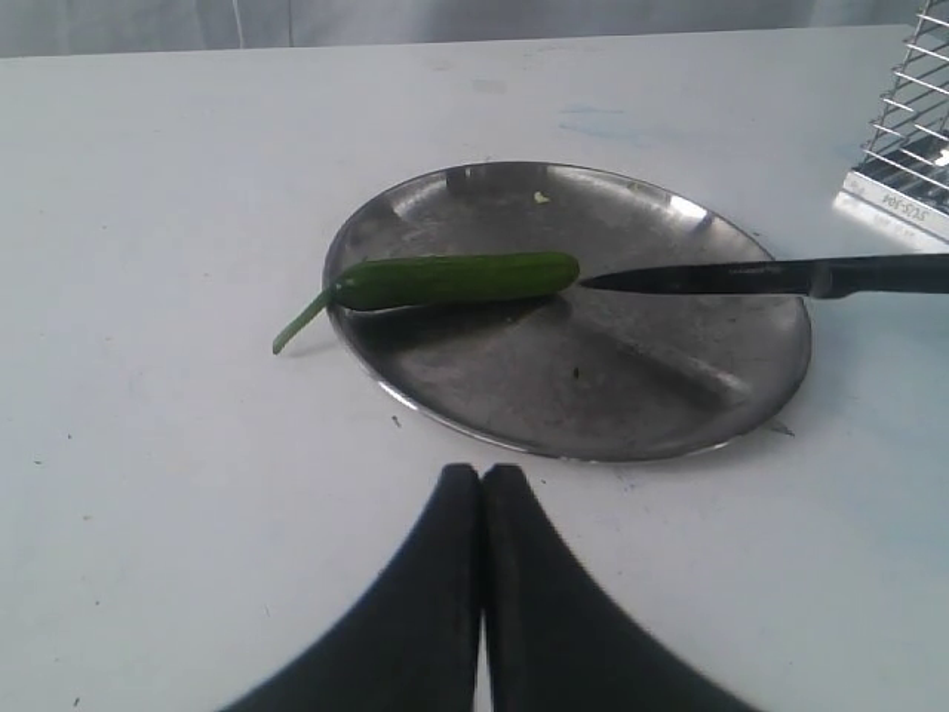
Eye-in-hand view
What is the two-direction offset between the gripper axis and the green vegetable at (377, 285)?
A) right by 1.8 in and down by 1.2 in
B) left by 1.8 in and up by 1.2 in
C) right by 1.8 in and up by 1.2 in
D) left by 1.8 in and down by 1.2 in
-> D) left by 1.8 in and down by 1.2 in
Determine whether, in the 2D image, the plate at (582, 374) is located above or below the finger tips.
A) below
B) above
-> B) above
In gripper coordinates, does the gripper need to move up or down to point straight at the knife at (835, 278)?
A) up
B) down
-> B) down
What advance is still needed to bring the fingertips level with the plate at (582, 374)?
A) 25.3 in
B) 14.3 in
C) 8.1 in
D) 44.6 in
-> C) 8.1 in
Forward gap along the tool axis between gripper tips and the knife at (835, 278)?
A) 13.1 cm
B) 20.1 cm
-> B) 20.1 cm
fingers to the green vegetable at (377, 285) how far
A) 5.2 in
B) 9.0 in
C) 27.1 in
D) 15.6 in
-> B) 9.0 in
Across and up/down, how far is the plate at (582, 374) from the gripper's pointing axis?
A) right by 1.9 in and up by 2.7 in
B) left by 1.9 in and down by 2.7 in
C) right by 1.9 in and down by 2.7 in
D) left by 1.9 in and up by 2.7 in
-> C) right by 1.9 in and down by 2.7 in
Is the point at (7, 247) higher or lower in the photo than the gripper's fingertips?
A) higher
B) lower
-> A) higher
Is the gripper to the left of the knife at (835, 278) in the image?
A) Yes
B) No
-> A) Yes
